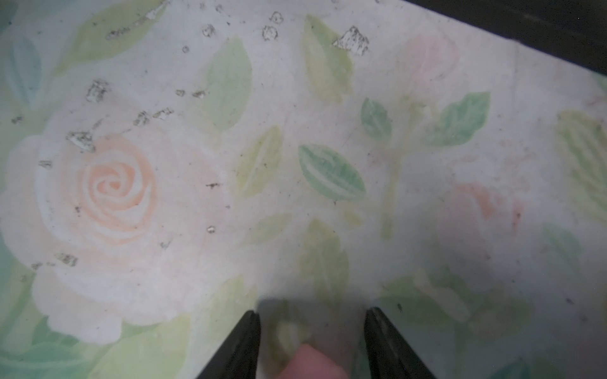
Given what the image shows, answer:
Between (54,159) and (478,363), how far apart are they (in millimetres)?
220

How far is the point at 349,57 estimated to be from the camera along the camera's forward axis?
105 millimetres

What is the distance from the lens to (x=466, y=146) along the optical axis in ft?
0.332

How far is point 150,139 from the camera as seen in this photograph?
10.5 cm

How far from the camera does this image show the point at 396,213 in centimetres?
10.0

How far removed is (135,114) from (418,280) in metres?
0.156

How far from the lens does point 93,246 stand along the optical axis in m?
0.102

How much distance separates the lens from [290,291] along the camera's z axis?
98 mm

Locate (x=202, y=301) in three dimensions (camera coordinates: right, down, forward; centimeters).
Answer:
(-4.8, 4.6, 9.9)

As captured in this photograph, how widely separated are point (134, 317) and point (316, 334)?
0.280 ft

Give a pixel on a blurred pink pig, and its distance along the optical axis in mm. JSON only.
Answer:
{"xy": [312, 362], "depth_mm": 96}

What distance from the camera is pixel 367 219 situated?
0.328 feet

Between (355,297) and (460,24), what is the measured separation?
0.134m

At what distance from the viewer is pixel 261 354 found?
9.7cm

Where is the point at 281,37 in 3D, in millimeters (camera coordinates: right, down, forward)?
(-12, -74, 107)
